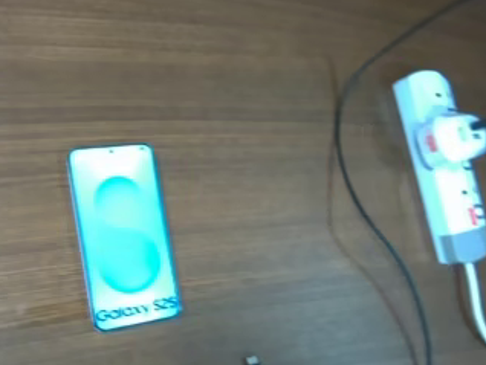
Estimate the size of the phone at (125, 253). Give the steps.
True size ≈ 14.3 cm
Edge pixels: (107, 146), (138, 322)
Size in pixels = √((138 - 107)² + (322 - 146)²) = 179 px
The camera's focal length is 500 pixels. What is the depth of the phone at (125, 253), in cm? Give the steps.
Distance = focal length · true size / size in pixels = 500 · 14.3 / 179 = 39.9 cm
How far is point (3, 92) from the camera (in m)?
0.386
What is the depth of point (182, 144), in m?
0.435
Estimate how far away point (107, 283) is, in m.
0.386
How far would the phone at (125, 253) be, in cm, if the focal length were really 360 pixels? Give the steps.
Distance = focal length · true size / size in pixels = 360 · 14.3 / 179 = 28.8 cm
